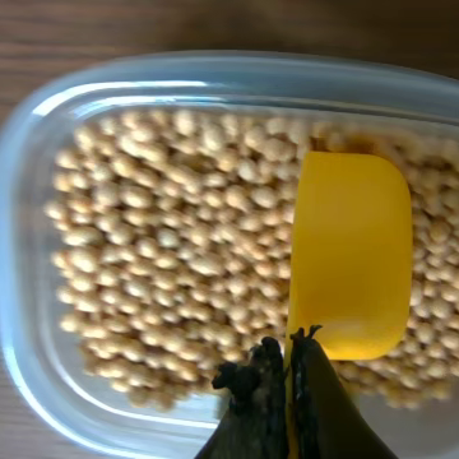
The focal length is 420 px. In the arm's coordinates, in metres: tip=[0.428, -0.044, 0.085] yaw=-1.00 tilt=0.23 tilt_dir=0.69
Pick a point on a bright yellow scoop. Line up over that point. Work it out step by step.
Bright yellow scoop: at (349, 284)
Spot straight below the gripper: (278, 311)
Offset right in the image ~ 0.020 m
Offset up in the image ~ 0.016 m
Image right, in the arm's axes = (cos(yaw), sin(yaw)) = (cos(-1.00), sin(-1.00)) = (0.540, -0.841)
Image up, in the arm's axes = (-sin(yaw), cos(yaw)) = (0.841, 0.540)
Move = offset right * image right + offset up * image up = 0.020 * (0.540, -0.841) + 0.016 * (0.841, 0.540) = (0.024, -0.008) m
Goal = tip + move = (0.428, -0.044) + (0.024, -0.008) = (0.452, -0.052) m
Length of the move = sqrt(0.024**2 + (-0.008)**2) = 0.025 m
Already lined up (within 0.02 m)? 0.025 >= 0.02, so no
